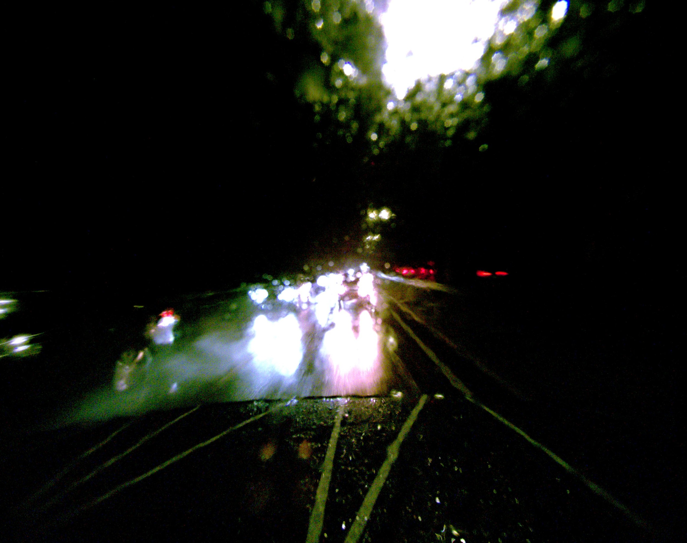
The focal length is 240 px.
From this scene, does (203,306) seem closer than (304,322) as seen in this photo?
No

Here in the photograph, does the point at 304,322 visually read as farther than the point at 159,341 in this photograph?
Yes

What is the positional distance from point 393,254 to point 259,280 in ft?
55.8

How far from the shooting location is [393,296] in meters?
13.2

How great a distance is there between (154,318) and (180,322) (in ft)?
1.16

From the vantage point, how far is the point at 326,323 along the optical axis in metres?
7.77

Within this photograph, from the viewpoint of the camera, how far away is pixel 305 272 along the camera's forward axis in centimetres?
5911

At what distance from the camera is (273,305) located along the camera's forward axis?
10.3 metres

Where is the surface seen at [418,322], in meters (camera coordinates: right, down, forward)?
(2.15, 1.40, 7.03)

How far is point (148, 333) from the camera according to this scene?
2.93 metres

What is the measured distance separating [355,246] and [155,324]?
9.31 metres

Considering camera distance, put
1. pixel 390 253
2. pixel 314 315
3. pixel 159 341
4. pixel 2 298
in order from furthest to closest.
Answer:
pixel 390 253 > pixel 2 298 > pixel 314 315 > pixel 159 341

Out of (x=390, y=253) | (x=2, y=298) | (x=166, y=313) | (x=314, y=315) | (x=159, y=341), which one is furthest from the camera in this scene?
(x=390, y=253)

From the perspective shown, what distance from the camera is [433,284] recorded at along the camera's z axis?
1069 centimetres

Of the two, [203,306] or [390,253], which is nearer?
[203,306]

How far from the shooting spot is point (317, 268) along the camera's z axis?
78.5 metres

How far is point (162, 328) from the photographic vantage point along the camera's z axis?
10.3 feet

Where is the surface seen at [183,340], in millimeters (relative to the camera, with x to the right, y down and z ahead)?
(-2120, 875, 3176)

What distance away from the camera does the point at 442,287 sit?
10226 millimetres

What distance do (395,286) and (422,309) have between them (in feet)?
34.6

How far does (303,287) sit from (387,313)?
5050 mm

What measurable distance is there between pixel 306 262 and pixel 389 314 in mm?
51518

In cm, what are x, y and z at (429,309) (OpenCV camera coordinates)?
(297, 123, 844)
